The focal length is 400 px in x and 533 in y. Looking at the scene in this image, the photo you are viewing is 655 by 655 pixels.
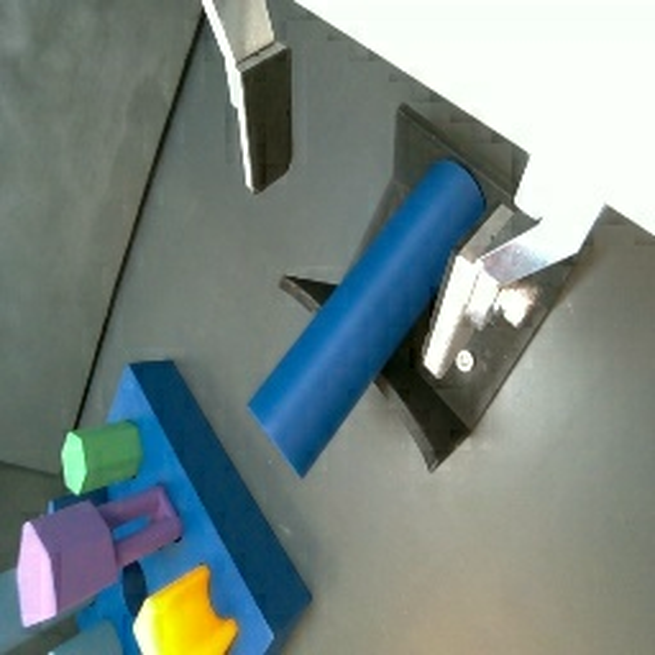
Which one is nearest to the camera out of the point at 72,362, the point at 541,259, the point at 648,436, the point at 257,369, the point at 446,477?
the point at 541,259

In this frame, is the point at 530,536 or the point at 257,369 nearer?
the point at 530,536

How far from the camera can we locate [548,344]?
0.231 m

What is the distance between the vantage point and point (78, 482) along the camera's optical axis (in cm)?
33.1

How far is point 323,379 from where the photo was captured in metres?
0.191

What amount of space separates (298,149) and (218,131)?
0.325 feet

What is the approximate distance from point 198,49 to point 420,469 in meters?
0.362

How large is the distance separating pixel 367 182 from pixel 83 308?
0.366 metres

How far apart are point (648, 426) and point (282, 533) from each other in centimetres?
25.9

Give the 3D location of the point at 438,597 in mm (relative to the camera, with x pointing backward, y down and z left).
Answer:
(-266, 134, -80)

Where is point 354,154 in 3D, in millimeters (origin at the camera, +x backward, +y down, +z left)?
(-302, -99, -26)

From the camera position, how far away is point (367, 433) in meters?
0.296

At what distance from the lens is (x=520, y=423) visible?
23.9cm

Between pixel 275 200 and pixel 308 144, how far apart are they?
0.150 ft

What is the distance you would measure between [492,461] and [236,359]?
22.3 centimetres

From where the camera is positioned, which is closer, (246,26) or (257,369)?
(246,26)

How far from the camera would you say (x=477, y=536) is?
0.253 metres

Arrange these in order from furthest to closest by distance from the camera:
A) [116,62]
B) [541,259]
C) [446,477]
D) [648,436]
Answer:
[116,62] > [446,477] > [648,436] > [541,259]

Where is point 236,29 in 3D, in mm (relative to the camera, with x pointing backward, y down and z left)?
(-126, -72, 26)

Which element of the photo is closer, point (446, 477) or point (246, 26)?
point (246, 26)

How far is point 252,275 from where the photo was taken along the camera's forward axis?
358mm

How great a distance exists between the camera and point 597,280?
0.717 ft

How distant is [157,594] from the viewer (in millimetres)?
284
